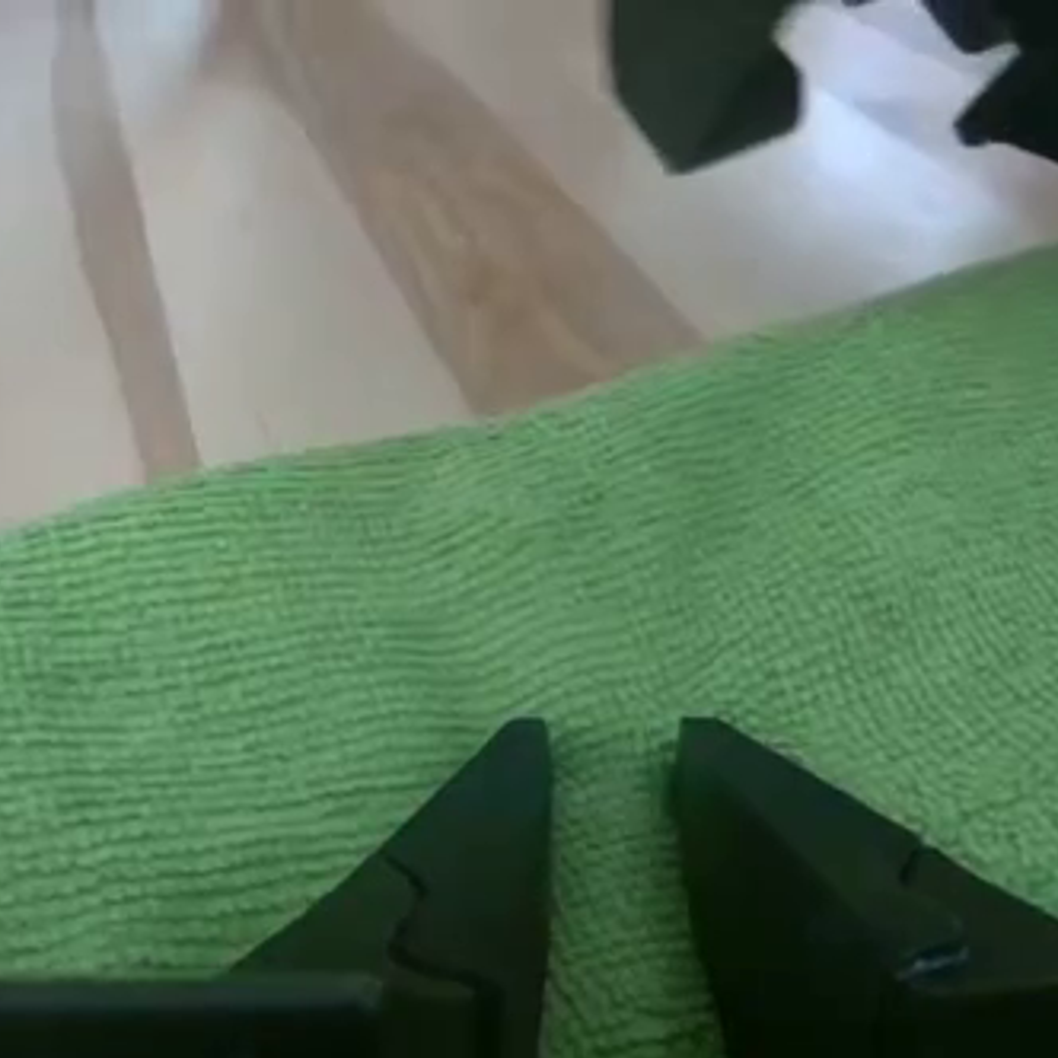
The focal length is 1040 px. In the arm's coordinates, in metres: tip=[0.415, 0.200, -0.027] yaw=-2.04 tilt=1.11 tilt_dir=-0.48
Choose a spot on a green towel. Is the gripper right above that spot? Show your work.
Green towel: at (769, 607)
Where the gripper would land: (612, 756)
Gap right in the picture ≈ 0.018 m
Gap up in the picture ≈ 0.016 m
Picture right, in the arm's axes = (cos(yaw), sin(yaw)) = (cos(-2.04), sin(-2.04)) = (-0.452, -0.892)
Picture up, in the arm's axes = (-sin(yaw), cos(yaw)) = (0.892, -0.452)
Move = gap right * picture right + gap up * picture up = 0.018 * (-0.452, -0.892) + 0.016 * (0.892, -0.452) = (0.006, -0.023) m
New position = tip + move = (0.415, 0.200) + (0.006, -0.023) = (0.421, 0.177) m
Length of the move = sqrt(0.006^2 + (-0.023)^2) = 0.024 m
Lined up (within 0.02 m)? 0.024 >= 0.02, so no
